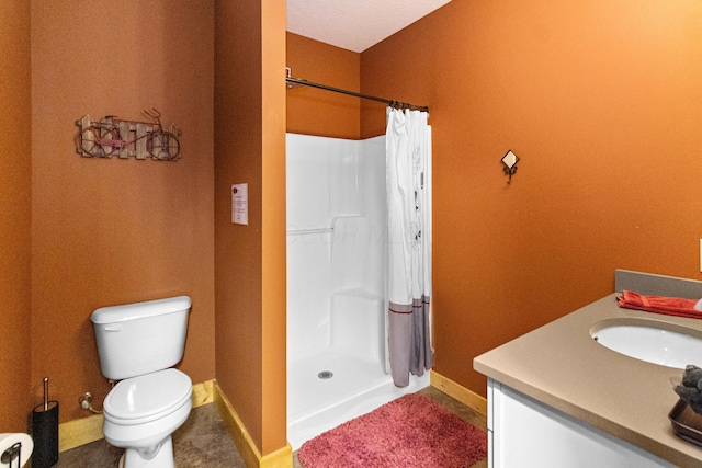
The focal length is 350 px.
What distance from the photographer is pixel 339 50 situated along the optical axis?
295 centimetres

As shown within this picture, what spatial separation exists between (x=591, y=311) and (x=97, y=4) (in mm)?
2804

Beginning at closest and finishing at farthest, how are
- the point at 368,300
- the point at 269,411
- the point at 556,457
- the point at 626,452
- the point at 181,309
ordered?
the point at 626,452 < the point at 556,457 < the point at 269,411 < the point at 181,309 < the point at 368,300

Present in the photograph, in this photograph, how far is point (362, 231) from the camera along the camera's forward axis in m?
3.03

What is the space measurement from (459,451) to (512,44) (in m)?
2.20

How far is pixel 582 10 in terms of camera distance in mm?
1634

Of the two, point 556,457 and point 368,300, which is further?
point 368,300

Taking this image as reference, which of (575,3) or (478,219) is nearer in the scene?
(575,3)

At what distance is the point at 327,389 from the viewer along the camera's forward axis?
2.35 metres

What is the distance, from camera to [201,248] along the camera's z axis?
228 cm

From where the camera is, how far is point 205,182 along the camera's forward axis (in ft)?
7.45

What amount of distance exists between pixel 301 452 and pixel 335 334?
3.76 feet

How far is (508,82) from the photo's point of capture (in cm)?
195

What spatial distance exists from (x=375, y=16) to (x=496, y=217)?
1636 mm

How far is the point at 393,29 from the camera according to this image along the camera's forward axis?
2619 millimetres

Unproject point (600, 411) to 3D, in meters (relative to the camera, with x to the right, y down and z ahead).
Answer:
(0.48, 0.34, 0.67)

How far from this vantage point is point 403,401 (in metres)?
2.26

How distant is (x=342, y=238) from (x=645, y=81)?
2127mm

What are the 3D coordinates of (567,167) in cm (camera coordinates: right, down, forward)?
(106, -33, 171)

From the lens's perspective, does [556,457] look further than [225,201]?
No

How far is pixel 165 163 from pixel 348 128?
154 cm

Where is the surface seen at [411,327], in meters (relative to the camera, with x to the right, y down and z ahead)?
(0.40, 0.61, 2.28)

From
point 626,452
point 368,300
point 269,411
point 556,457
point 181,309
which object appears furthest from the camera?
point 368,300
